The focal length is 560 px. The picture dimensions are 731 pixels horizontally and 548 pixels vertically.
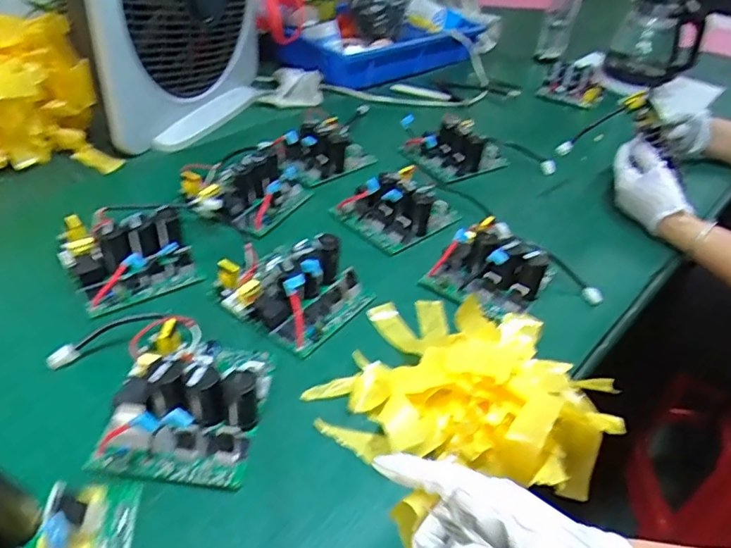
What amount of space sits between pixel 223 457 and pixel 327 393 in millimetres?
111

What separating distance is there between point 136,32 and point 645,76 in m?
1.21

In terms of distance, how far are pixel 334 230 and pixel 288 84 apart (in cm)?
42.3

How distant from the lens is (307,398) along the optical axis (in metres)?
0.50

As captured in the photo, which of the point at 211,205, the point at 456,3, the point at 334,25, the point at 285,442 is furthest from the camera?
the point at 456,3

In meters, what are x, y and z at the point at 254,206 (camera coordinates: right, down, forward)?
(-0.144, -0.088, 0.722)

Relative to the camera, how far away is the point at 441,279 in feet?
2.09

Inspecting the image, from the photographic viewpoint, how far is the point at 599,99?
1127 millimetres

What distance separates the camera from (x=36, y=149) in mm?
762

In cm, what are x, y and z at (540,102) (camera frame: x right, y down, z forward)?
(38.9, -38.1, 123.6)

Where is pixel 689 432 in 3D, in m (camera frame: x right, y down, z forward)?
(0.760, 0.371, 1.303)

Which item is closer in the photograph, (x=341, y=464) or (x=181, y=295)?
(x=341, y=464)

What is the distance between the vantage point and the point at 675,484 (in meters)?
1.35

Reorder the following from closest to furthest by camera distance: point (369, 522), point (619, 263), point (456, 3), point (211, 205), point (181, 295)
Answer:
point (369, 522)
point (181, 295)
point (211, 205)
point (619, 263)
point (456, 3)

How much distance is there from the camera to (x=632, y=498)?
1045 mm

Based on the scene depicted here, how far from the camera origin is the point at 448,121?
87.9cm

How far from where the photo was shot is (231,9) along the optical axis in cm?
91.5

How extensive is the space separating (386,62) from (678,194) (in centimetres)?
66.9

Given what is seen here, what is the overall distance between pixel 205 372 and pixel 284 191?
1.108 ft

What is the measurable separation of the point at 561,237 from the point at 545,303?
0.739 ft

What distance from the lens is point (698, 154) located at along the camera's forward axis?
3.088ft

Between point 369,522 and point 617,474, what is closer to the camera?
point 369,522

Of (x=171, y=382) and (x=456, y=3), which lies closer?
(x=171, y=382)
